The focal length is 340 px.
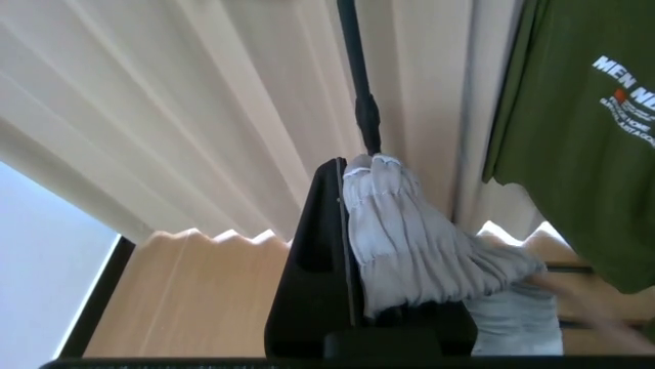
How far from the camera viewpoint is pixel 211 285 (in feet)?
4.677

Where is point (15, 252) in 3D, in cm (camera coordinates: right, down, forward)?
(-118.5, 25.8, 125.1)

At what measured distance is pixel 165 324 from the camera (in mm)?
1401

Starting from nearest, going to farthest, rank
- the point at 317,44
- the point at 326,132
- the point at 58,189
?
the point at 317,44
the point at 326,132
the point at 58,189

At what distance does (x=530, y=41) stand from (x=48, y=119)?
1.193 m

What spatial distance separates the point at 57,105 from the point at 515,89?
1.103 meters

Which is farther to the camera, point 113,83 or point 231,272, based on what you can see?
point 231,272

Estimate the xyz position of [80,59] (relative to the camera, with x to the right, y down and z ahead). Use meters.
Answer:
(-0.547, -0.277, 0.728)

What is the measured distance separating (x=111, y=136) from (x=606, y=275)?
130.7cm

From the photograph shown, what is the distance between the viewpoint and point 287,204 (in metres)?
1.215

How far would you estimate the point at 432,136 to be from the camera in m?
0.819

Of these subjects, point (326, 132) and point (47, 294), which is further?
point (47, 294)

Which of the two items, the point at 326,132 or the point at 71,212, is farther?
the point at 71,212

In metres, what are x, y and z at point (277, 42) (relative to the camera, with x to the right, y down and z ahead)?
(-0.095, -0.278, 0.647)

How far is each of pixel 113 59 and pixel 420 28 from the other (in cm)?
64.9

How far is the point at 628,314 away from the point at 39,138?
1873 millimetres

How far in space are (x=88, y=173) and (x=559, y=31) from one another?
1437 millimetres

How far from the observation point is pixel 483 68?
2.066 feet

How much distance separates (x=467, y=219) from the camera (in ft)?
3.603

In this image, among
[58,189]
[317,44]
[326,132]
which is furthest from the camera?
[58,189]

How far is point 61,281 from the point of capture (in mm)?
1397

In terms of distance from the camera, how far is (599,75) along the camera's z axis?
51.6cm

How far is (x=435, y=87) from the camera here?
691mm
